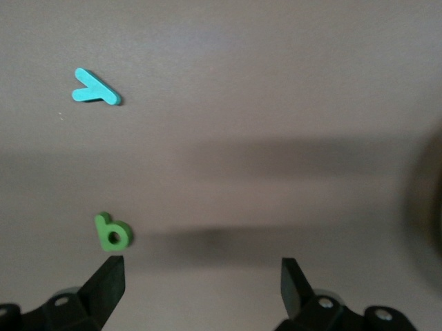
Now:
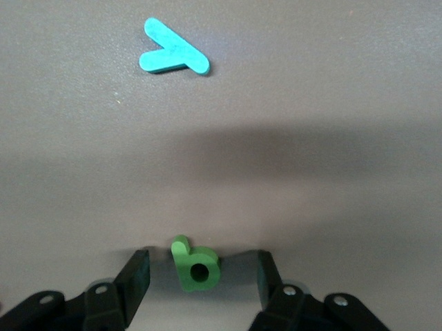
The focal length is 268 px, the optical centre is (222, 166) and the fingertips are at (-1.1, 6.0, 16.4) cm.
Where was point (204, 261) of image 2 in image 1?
[117, 230]
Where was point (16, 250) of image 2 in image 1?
out of view
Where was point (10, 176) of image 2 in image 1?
out of view
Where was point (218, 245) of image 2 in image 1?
[132, 220]
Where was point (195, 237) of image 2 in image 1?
[115, 214]
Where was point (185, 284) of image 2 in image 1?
[104, 245]
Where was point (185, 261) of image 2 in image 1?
[103, 229]
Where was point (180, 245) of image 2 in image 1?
[101, 218]
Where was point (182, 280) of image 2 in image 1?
[102, 243]
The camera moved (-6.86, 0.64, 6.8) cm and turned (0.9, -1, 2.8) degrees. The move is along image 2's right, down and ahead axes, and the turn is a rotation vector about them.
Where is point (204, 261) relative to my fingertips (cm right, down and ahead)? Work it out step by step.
Same point in image 1: (117, 230)
Lens distortion: small
Without the rotation = (117, 230) rotated by (-0.9, 1, -2.8) degrees = (125, 239)
Shift in x = 125 - 204 = -79 px
Pixels from centre = 125 - 222 = -97 px
Depth = (focal length * move right - pixels from centre * move ahead) / shift = (268 * (-6.86) - (-97) * 6.8) / (-79) = (-1838.48 - (-659.6)) / (-79) = -1178.88 / (-79) = 14.9 cm
Right of the camera = (x - centre x) * depth / focal length = (204 - 222) * 14.9 / 268 = -1.0 cm
Down from the camera = (y - centre y) * depth / focal length = (261 - 166) * 14.9 / 268 = 5.3 cm
Offset = (right, down, depth) - fingertips = (-1.0, 5.3, 14.9) - (-1.1, 6.0, 16.4) = (0.1, -0.7, -1.5) cm
Between the fingers? yes
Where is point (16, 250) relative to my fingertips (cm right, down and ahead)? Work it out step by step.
Same point in image 1: out of view, so can't triangulate
Depth by eye ~ 15.8 cm
Right of the camera ~ -12.3 cm
Down from the camera ~ 5.0 cm
Offset = (right, down, depth) - fingertips = (-12.3, 5.0, 15.8) - (-1.1, 6.0, 16.4) = (-11.2, -1.0, -0.6) cm
Between the fingers? no
